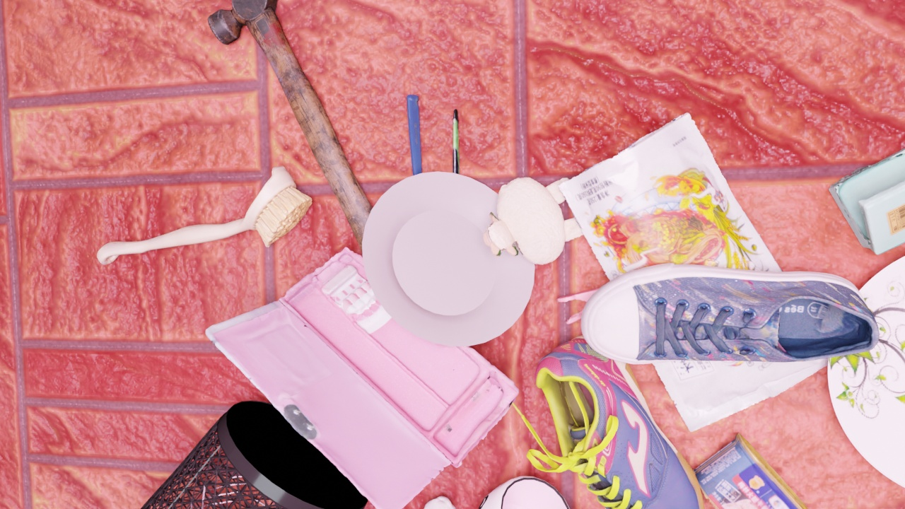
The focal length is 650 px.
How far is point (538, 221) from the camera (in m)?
0.597
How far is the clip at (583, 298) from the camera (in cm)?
63.3
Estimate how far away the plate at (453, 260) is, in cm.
62.0
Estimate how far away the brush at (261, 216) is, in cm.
70.5
